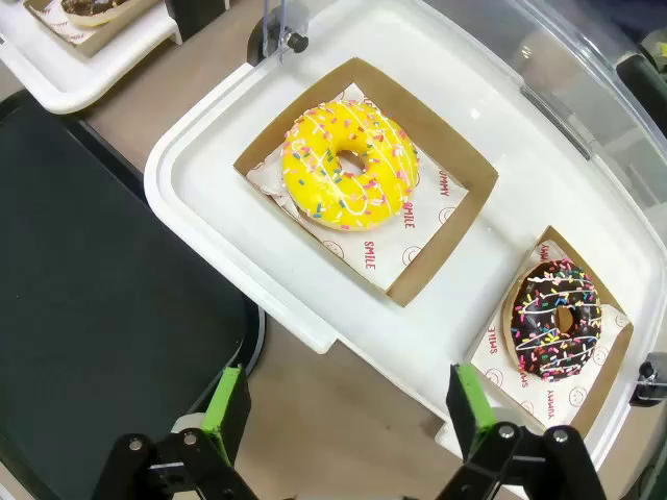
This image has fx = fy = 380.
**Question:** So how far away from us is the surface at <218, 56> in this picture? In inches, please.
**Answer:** 11.0

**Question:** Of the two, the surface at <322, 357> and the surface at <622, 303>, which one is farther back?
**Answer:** surface at <622, 303>

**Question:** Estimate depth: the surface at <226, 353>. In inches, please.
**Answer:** 9.5

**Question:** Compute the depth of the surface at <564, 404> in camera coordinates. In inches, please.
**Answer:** 10.5

